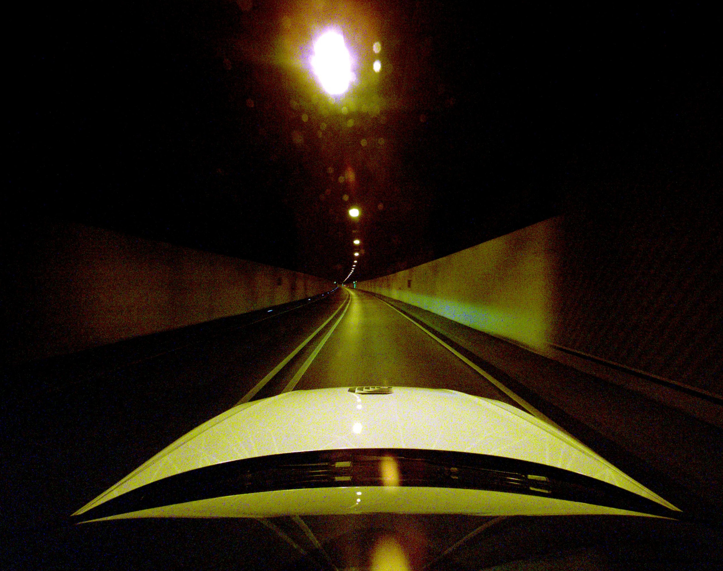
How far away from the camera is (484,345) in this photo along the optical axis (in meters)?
6.20

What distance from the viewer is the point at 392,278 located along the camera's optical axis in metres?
29.1

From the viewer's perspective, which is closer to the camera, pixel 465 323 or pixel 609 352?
pixel 609 352

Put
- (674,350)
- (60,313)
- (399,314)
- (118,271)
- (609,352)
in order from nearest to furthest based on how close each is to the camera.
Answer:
(674,350) < (609,352) < (60,313) < (118,271) < (399,314)

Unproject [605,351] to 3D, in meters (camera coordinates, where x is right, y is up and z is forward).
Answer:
(3.31, -0.93, 3.76)

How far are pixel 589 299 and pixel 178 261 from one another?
10.7 meters

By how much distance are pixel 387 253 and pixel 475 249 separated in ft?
67.8

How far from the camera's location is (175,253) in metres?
8.71

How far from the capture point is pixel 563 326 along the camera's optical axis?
4588mm

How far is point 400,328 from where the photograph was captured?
31.3 feet

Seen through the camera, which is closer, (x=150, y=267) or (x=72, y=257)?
(x=72, y=257)

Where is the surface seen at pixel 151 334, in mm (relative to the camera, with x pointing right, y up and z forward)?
(-5805, -1342, 7315)

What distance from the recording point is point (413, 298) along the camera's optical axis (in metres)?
18.2

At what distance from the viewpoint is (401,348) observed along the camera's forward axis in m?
6.38

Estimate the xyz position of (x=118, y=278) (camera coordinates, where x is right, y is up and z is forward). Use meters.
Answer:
(-6.18, 0.12, 6.72)

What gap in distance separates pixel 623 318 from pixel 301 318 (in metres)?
10.9

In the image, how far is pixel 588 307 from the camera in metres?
4.07

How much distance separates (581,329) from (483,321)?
3567 mm

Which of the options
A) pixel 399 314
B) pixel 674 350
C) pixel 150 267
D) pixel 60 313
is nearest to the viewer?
pixel 674 350

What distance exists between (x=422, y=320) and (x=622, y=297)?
7.76 meters

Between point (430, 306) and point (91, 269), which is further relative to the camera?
point (430, 306)

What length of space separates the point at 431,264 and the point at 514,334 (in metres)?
8.08

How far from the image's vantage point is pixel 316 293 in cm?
4008
